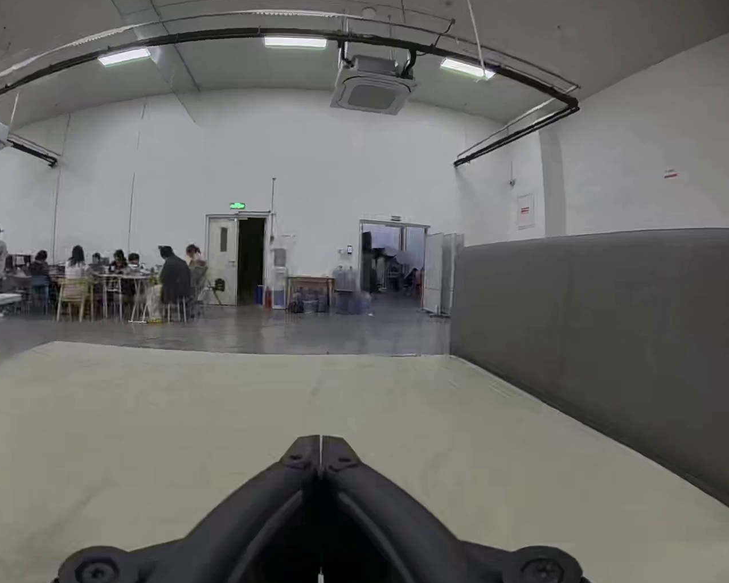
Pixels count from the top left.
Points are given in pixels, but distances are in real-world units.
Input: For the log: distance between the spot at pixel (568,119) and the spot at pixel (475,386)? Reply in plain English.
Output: The segment joining the spot at pixel (568,119) and the spot at pixel (475,386) has a length of 8.86 meters.
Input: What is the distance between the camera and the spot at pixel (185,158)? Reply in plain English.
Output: The photo places the spot at pixel (185,158) at a depth of 6.38 meters.
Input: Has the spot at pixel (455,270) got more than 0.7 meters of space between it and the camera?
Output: yes
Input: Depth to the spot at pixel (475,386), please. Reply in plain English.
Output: The range from the camera to the spot at pixel (475,386) is 1.04 meters.
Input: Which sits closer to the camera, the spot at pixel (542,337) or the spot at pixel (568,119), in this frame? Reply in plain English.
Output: Of the two, the spot at pixel (542,337) and the spot at pixel (568,119), the one nearest the camera is the spot at pixel (542,337).
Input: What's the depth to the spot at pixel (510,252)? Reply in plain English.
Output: Measured from the camera, the spot at pixel (510,252) is 1.10 meters away.
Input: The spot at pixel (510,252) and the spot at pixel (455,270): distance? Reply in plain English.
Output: The segment joining the spot at pixel (510,252) and the spot at pixel (455,270) has a length of 0.40 meters.
